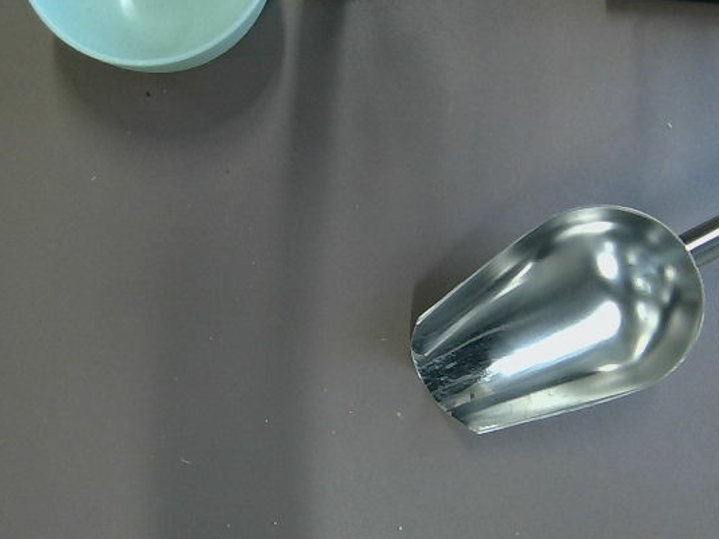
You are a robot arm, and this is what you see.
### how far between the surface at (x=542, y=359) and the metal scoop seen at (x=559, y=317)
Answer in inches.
About 0.9 inches.

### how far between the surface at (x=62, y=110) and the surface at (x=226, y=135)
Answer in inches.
About 3.9 inches.

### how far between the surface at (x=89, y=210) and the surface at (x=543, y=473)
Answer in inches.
About 11.8 inches.

